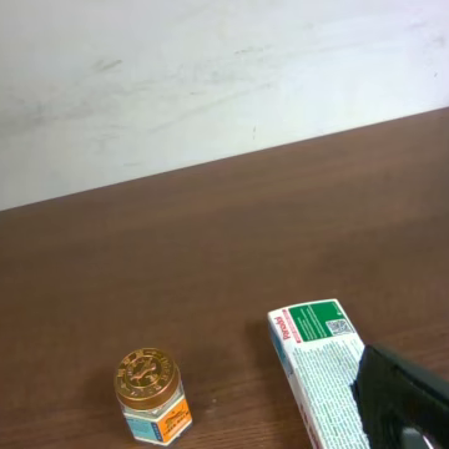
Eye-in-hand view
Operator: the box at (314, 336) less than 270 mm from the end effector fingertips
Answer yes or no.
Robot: Yes.
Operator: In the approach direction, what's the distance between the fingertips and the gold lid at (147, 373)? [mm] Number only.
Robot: 107
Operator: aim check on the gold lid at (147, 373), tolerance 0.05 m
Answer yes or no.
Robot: No.
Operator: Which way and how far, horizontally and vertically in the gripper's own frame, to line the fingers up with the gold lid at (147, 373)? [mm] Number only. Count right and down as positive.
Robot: (-10, 112)
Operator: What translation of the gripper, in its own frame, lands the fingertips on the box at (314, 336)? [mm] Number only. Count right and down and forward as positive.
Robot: (100, 110, 137)
